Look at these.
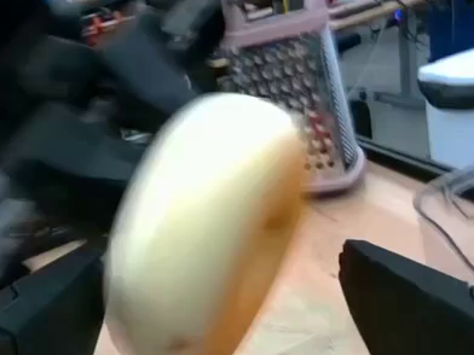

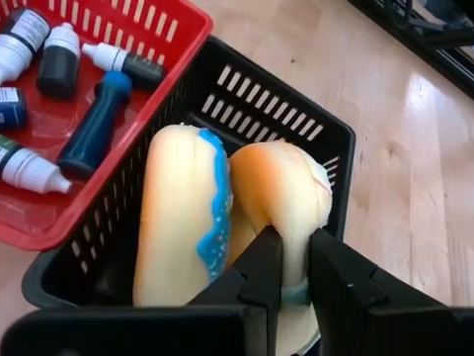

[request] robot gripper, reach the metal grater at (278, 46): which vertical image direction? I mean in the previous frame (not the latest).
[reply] up
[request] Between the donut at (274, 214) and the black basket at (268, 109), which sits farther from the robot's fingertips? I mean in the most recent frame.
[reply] black basket
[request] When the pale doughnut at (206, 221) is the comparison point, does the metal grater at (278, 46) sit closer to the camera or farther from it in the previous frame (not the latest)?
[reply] farther
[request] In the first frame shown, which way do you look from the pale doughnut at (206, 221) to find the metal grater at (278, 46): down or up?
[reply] up
